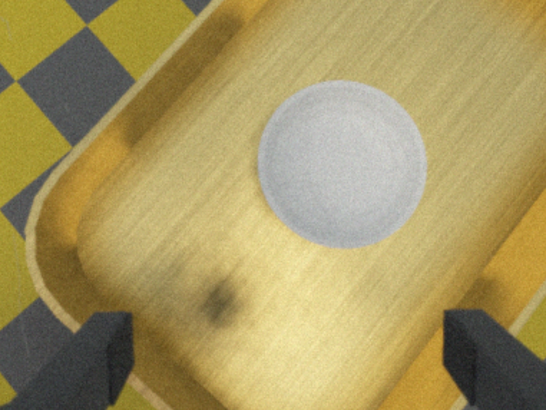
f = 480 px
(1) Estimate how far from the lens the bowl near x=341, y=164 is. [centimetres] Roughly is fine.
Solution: 23
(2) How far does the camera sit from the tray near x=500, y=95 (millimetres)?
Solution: 239
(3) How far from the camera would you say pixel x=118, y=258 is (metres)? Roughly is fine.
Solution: 0.22
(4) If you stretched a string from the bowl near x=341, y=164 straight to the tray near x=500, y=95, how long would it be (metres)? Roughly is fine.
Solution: 0.09
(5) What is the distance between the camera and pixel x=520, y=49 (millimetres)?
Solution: 241
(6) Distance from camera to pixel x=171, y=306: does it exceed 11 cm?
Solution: yes
